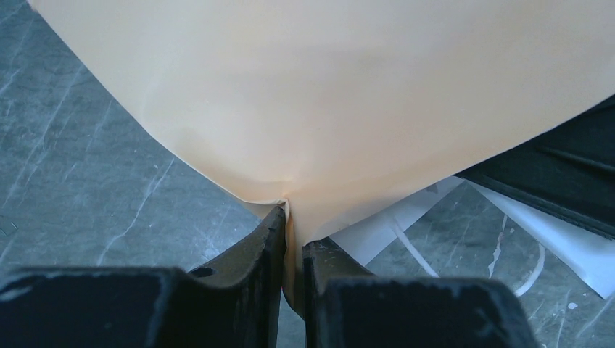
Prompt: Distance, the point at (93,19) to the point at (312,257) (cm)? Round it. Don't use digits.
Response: Twenty-six centimetres.

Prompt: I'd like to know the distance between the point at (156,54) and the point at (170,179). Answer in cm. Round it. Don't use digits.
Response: Eleven centimetres.

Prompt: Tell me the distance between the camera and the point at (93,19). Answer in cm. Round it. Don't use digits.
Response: Twenty-three centimetres.

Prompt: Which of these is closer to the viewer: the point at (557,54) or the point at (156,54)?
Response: The point at (557,54).

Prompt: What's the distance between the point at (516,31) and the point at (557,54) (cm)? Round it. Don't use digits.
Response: Two centimetres.

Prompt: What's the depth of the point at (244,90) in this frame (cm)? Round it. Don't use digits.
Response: Nineteen centimetres.

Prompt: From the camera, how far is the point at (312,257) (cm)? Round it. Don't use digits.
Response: Eight centimetres.

